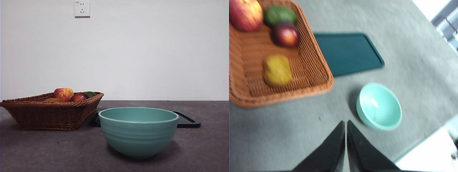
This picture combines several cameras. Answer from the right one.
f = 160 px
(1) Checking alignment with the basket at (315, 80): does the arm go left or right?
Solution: left
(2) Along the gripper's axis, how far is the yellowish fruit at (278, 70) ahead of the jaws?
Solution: about 0.206 m
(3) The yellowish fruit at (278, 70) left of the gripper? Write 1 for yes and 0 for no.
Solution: 1
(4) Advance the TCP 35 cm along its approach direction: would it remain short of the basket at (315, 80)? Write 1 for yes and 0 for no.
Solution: 0
